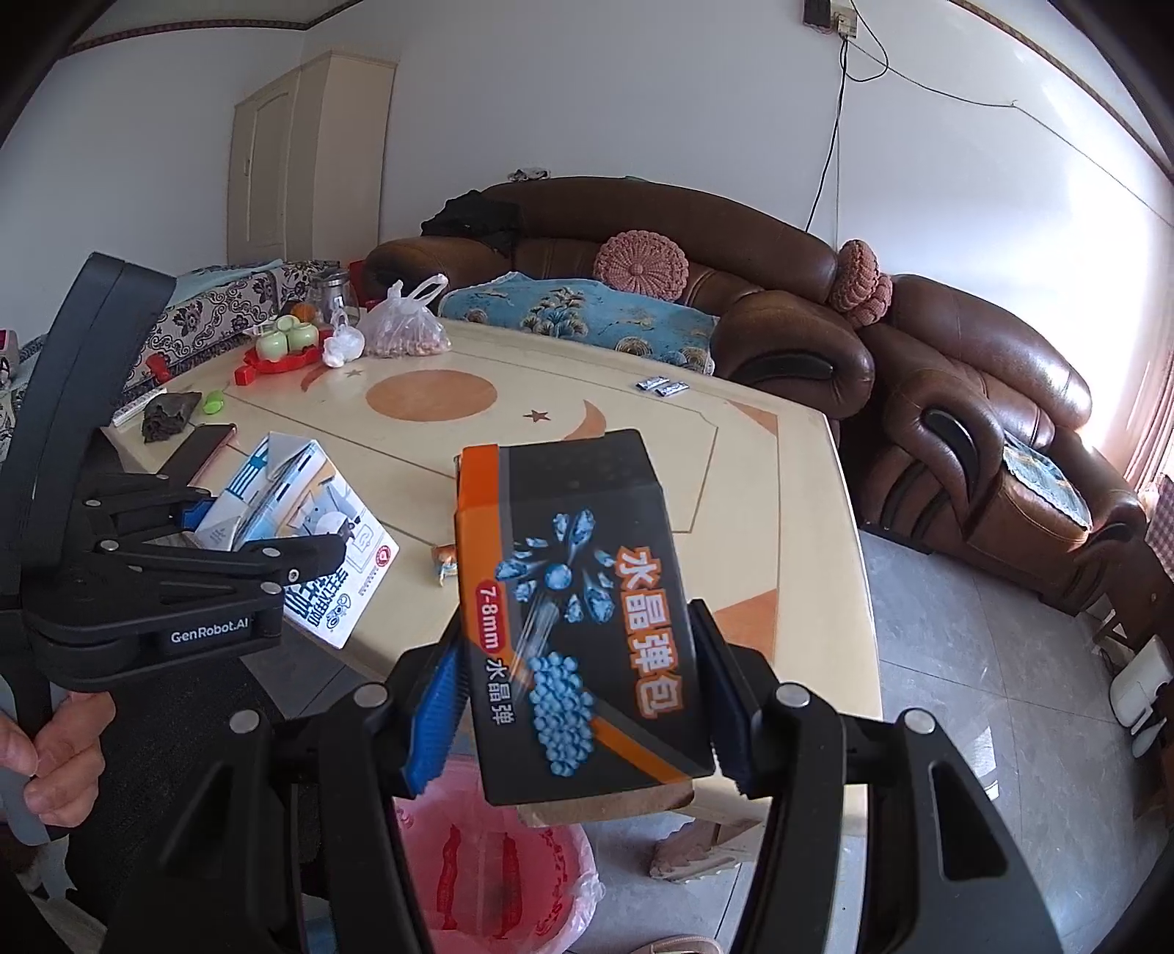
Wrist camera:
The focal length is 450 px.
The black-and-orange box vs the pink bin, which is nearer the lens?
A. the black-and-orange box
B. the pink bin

A.

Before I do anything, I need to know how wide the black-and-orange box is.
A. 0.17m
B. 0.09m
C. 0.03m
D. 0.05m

D.

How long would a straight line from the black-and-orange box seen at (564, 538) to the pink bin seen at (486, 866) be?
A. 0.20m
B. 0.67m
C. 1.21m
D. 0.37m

B.

